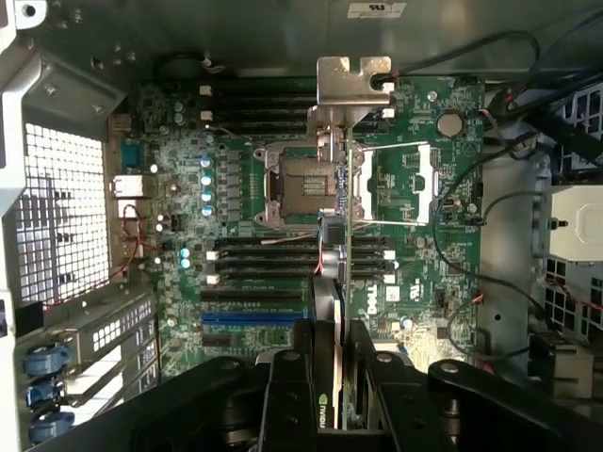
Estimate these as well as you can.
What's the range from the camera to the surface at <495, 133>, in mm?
310 mm.
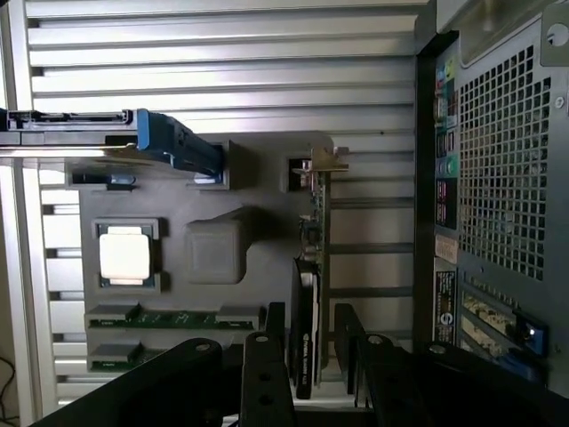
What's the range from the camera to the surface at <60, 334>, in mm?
325 mm.
